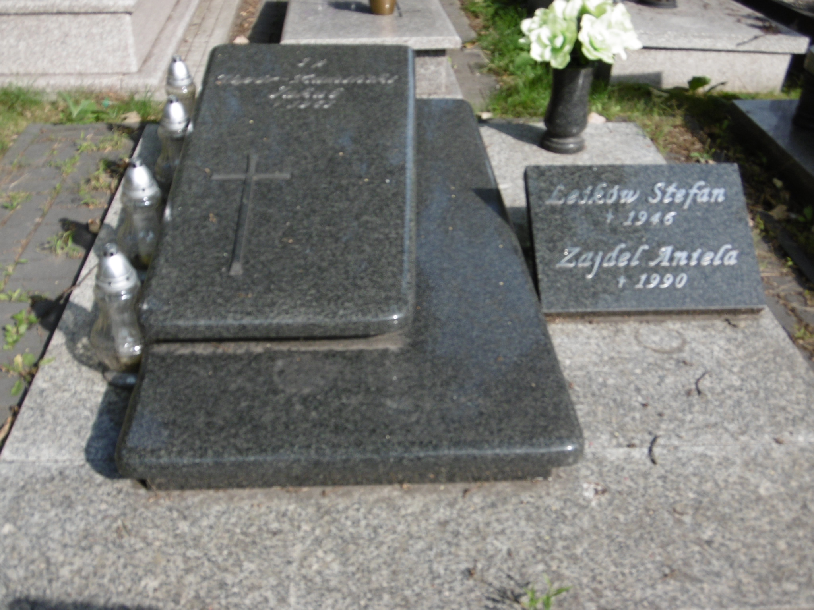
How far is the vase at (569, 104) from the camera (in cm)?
299.6
